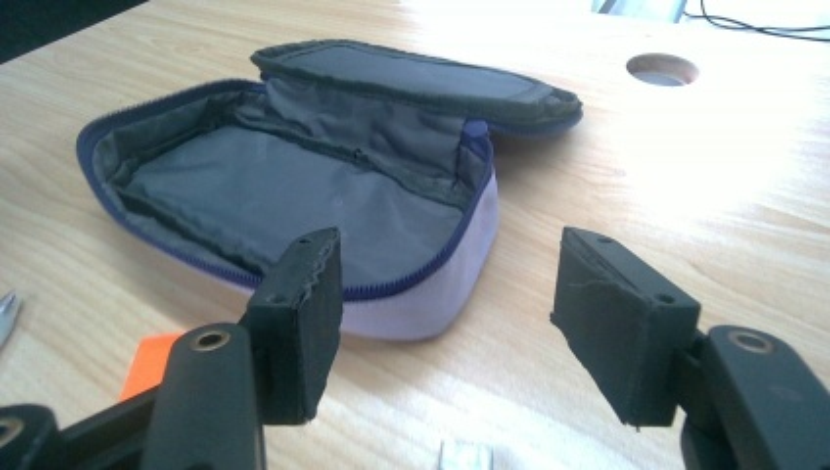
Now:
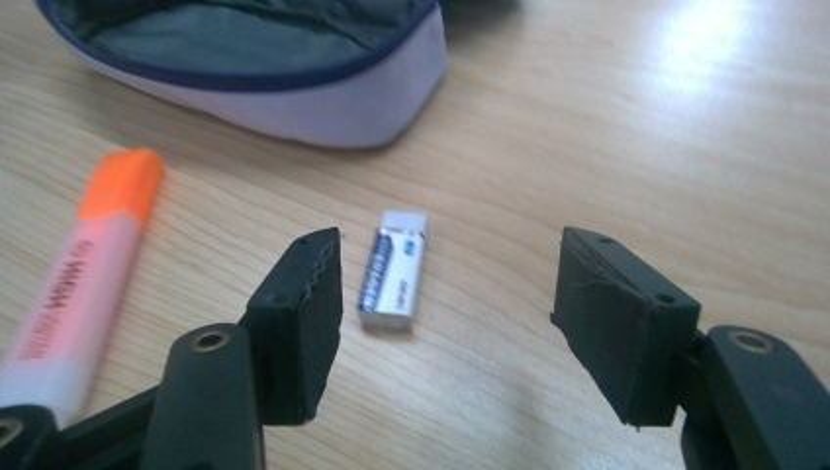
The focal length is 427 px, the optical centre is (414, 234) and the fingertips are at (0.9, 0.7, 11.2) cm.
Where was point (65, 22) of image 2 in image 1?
[104, 168]
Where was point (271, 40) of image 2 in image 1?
[310, 176]
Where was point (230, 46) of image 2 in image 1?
[268, 183]
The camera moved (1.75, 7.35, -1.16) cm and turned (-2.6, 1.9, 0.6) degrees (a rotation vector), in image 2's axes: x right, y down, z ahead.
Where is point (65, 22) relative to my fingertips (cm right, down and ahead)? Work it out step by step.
In image 1: (104, 168)
Lens distortion: small
With the camera's turn undone = (104, 168) rotated by (2.6, -1.9, -0.6) degrees = (78, 150)
Disparity in y = 150 - 22 = 128 px
Pixels from centre = 150 - 234 = -84 px
Depth = (focal length * move down - pixels from centre * move ahead) / disparity = (427 * 7.35 - (-84) * (-1.16)) / 128 = (3138.45 - 97.44) / 128 = 3041.01 / 128 = 23.8 cm
Right of the camera ~ -19.6 cm
Down from the camera ~ -11.9 cm
From the fingertips = (right, down, depth) - fingertips = (-19.6, -11.9, 23.8) - (0.9, 0.7, 11.2) = (-20.5, -12.6, 12.6) cm
Is that point where the fingertips would close? no
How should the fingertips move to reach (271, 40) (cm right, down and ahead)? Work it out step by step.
In image 1: (310, 176)
Lens distortion: small
With the camera's turn undone = (310, 176) rotated by (2.6, -1.9, -0.6) degrees = (293, 157)
Disparity in y = 157 - 40 = 117 px
Pixels from centre = 157 - 234 = -77 px
Depth = (focal length * move down - pixels from centre * move ahead) / disparity = (427 * 7.35 - (-77) * (-1.16)) / 117 = (3138.45 - 89.32) / 117 = 3049.13 / 117 = 26.1 cm
Right of the camera ~ -8.8 cm
Down from the camera ~ -12.0 cm
From the fingertips = (right, down, depth) - fingertips = (-8.8, -12.0, 26.1) - (0.9, 0.7, 11.2) = (-9.7, -12.7, 14.9) cm
Is that point where the fingertips would close? no
